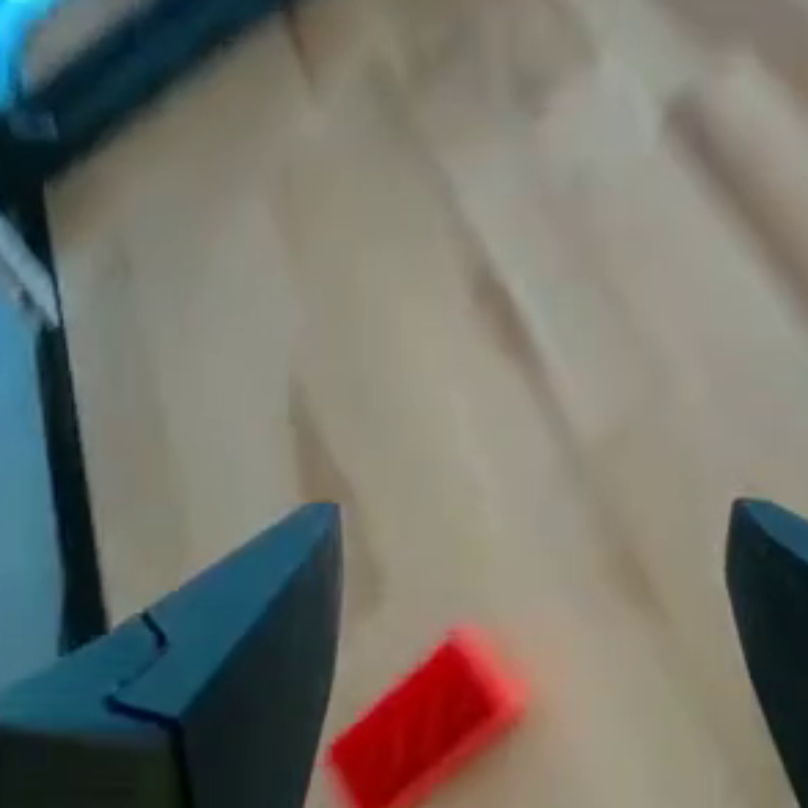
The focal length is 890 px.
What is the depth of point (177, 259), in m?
0.470
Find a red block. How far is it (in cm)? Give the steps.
Pixel: (457, 699)
Edge pixels: (342, 793), (499, 664)
Span in the image = sqrt((499 - 342)^2 + (793 - 664)^2) = 203 px
Actual span ≈ 6.7 cm
Depth = focal length * actual span / span in the image = 890 * 6.7 / 203 = 29.4 cm
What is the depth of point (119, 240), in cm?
49.7
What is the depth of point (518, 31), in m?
0.424
